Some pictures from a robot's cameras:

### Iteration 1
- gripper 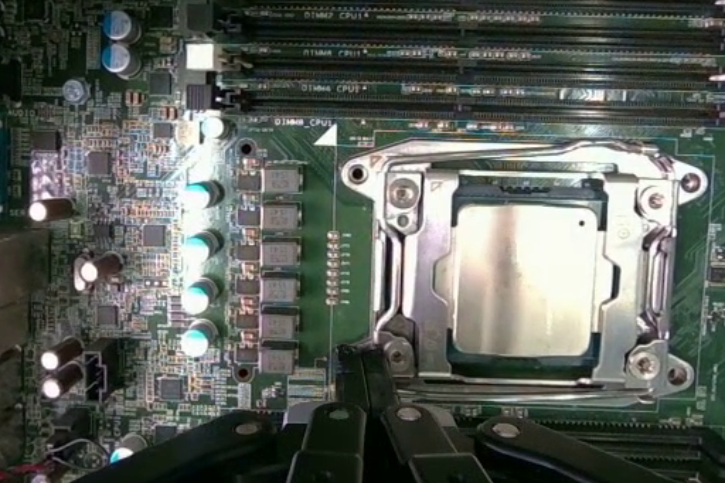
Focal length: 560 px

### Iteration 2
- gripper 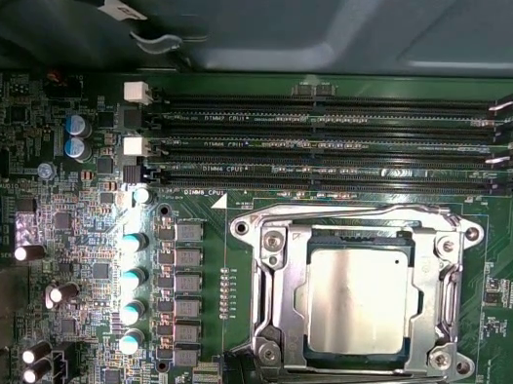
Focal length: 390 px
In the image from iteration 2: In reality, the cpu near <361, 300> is 0.041 m wide.
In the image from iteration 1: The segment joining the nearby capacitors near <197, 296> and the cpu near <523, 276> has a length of 0.091 m.
